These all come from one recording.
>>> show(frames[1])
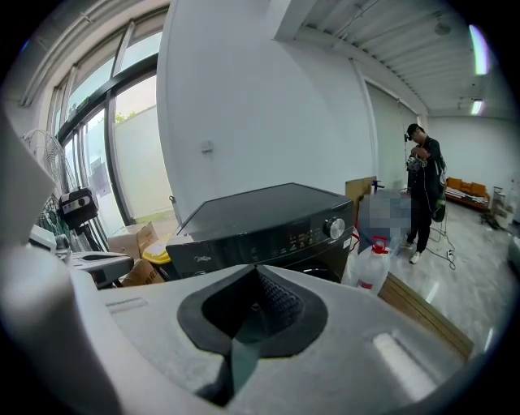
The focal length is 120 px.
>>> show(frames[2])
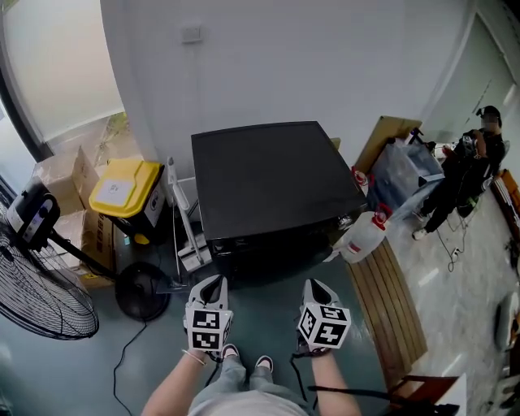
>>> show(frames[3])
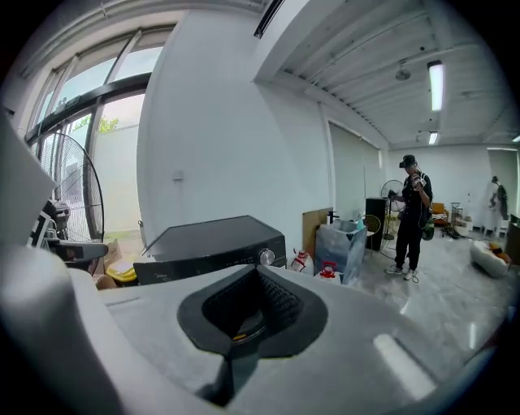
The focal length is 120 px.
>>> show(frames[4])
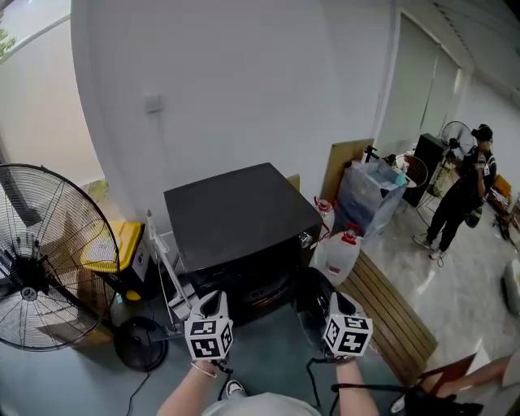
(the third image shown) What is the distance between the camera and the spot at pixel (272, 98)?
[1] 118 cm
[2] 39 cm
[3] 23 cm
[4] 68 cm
[1]
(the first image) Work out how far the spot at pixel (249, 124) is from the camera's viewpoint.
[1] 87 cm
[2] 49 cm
[1]
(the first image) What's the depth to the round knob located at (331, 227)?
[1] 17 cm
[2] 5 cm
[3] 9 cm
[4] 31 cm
[4]
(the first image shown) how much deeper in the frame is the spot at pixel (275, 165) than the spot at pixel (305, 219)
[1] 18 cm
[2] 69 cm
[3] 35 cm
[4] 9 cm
[2]
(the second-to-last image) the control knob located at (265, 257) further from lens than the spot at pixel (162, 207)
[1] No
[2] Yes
[1]
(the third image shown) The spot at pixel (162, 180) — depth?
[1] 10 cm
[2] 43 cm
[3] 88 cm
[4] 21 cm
[3]
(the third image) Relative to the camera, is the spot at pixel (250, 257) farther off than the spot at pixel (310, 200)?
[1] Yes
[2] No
[2]
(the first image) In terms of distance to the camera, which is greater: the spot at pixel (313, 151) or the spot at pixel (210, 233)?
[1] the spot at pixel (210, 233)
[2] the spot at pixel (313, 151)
[2]
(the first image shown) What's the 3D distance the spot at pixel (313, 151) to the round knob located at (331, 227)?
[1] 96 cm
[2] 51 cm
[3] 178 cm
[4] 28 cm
[1]
